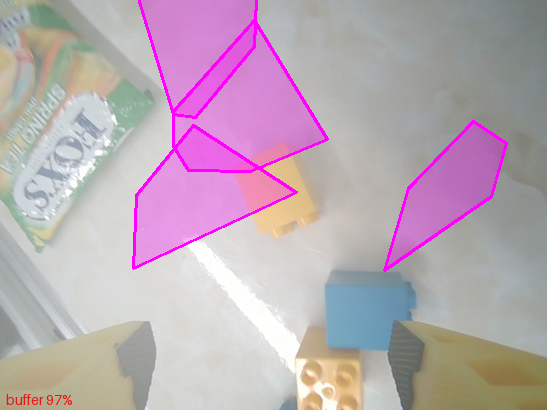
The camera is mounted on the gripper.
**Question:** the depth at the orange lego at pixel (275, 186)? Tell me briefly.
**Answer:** Approximately 17.4 cm.

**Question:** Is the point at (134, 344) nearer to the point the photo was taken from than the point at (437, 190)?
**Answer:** Yes

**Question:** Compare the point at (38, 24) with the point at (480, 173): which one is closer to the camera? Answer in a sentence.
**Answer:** The point at (480, 173) is nearer the lens.

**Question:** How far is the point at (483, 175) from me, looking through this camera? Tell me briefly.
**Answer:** About 17.8 cm from the camera.

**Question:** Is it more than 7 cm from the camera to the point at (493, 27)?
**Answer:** Yes

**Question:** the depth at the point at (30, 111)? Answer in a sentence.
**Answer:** It's roughly 22.1 cm from the lens.

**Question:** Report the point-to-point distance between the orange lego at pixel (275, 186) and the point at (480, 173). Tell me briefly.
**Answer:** Around 10.6 cm.

